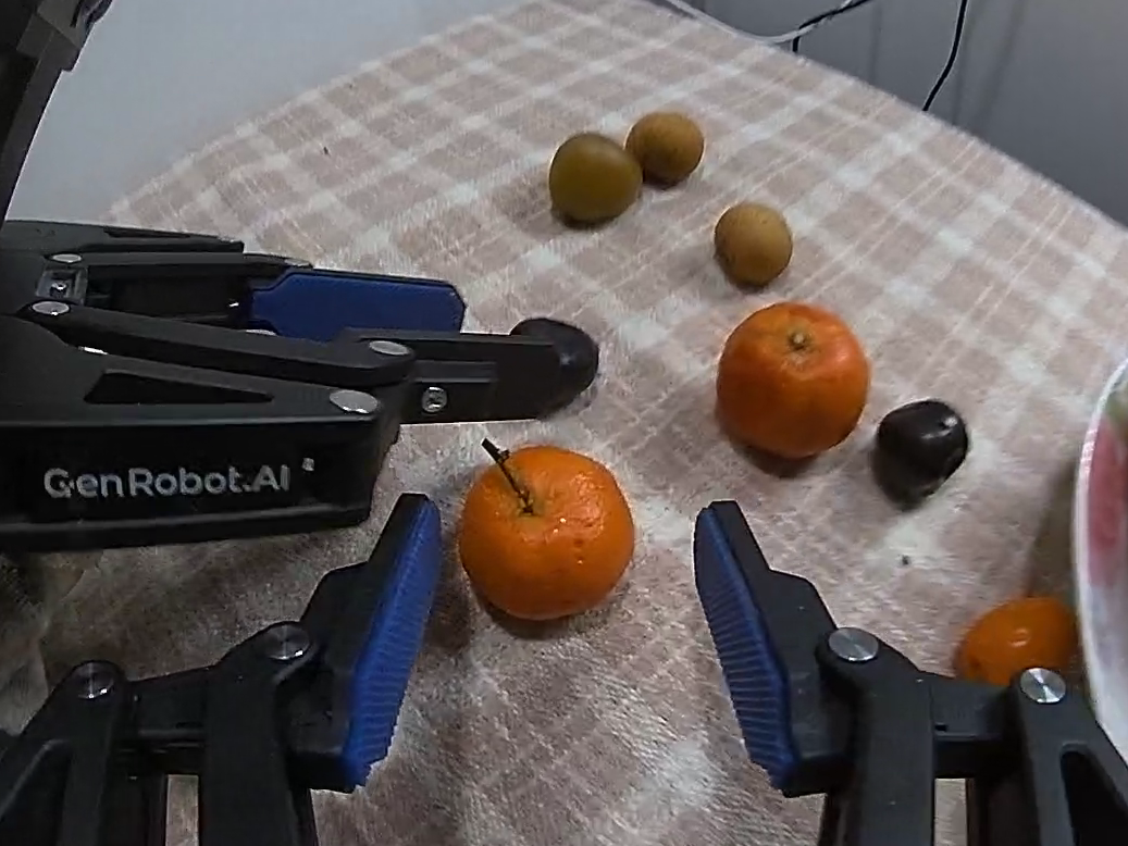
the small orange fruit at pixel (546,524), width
1.4 inches.
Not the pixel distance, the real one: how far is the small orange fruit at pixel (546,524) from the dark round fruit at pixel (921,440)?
3.7 inches.
